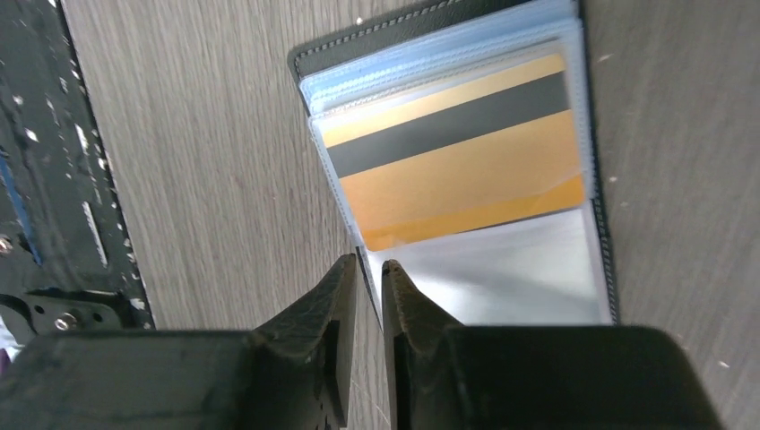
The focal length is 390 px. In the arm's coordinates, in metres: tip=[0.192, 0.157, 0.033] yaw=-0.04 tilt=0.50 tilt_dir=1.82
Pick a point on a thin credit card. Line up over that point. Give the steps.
Thin credit card: pixel (457, 161)
Spot straight below the gripper: (373, 249)
Error right in the picture ≈ 0.031 m
Error up in the picture ≈ 0.039 m
Picture right, in the arm's axes = (cos(yaw), sin(yaw)) = (cos(-0.04), sin(-0.04)) = (0.999, -0.040)
Picture up, in the arm's axes = (-sin(yaw), cos(yaw)) = (0.040, 0.999)
Move = error right × picture right + error up × picture up = 0.031 × (0.999, -0.040) + 0.039 × (0.040, 0.999) = (0.033, 0.038) m
Target = tip + move = (0.192, 0.157) + (0.033, 0.038) = (0.225, 0.195) m
Distance to move = √(0.033² + 0.038²) = 0.050 m
Lined up before the move (within 0.02 m)? 0.050 ≥ 0.02, so no
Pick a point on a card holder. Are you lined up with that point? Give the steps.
Card holder: pixel (450, 112)
Spot straight below the gripper: (373, 249)
Error right in the picture ≈ 0.028 m
Error up in the picture ≈ 0.056 m
Picture right, in the arm's axes = (cos(yaw), sin(yaw)) = (cos(-0.04), sin(-0.04)) = (0.999, -0.040)
Picture up, in the arm's axes = (-sin(yaw), cos(yaw)) = (0.040, 0.999)
Move = error right × picture right + error up × picture up = 0.028 × (0.999, -0.040) + 0.056 × (0.040, 0.999) = (0.030, 0.055) m
Target = tip + move = (0.192, 0.157) + (0.030, 0.055) = (0.222, 0.212) m
Distance to move = √(0.030² + 0.055²) = 0.063 m
Lined up (within 0.02 m)? 0.063 ≥ 0.02, so no
